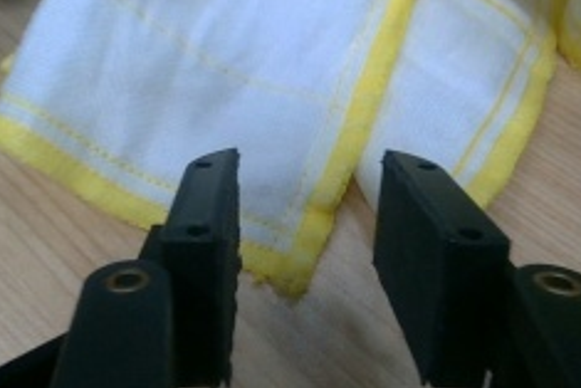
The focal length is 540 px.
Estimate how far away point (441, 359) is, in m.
0.075
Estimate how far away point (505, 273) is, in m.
0.070
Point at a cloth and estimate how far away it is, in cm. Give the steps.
Position in the image: (253, 35)
Edge pixels: (3, 86), (547, 86)
Apparent size = 547 − 3 = 544 px
True size ≈ 14.8 cm
Depth = focal length × true size / apparent size = 540 × 14.8 / 544 = 14.7 cm
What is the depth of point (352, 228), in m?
0.136
